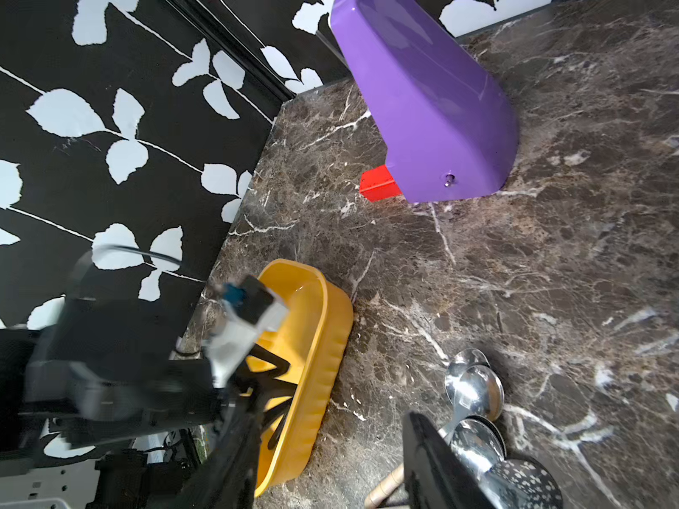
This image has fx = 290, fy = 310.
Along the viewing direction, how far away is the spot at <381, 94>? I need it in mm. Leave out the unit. 224
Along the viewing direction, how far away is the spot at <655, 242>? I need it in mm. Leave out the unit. 203
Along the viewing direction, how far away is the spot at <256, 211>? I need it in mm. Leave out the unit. 636
